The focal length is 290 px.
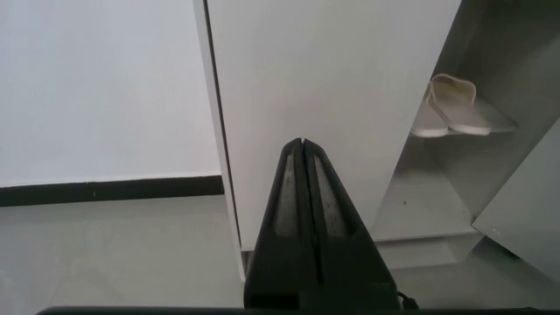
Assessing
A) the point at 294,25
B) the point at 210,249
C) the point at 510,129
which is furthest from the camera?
the point at 210,249

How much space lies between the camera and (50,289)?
1.968 feet

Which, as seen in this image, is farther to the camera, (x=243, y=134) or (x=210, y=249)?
(x=210, y=249)

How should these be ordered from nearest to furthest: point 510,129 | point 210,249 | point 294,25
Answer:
point 294,25
point 510,129
point 210,249

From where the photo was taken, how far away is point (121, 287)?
1.978 ft

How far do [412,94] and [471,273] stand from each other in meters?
0.53

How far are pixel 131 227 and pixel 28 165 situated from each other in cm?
27.8

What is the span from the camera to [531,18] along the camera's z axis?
1.458 feet

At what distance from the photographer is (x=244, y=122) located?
1.011 ft

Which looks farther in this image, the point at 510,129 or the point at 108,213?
the point at 108,213

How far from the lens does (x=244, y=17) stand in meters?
0.24

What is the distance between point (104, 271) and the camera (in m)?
0.63

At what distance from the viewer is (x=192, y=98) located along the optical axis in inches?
23.24

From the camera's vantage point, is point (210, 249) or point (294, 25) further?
point (210, 249)

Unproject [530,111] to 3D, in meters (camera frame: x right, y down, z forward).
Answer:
(0.397, -0.079, 0.450)

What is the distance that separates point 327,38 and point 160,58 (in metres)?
0.39

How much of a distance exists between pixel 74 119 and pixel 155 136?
0.16 m

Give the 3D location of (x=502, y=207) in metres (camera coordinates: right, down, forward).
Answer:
(0.390, 0.081, 0.498)

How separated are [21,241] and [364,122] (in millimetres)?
819

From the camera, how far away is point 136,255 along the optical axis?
0.65m

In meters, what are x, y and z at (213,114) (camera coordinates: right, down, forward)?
(-0.067, -0.048, 0.293)

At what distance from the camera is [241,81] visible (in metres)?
0.28

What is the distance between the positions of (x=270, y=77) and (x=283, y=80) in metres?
0.01
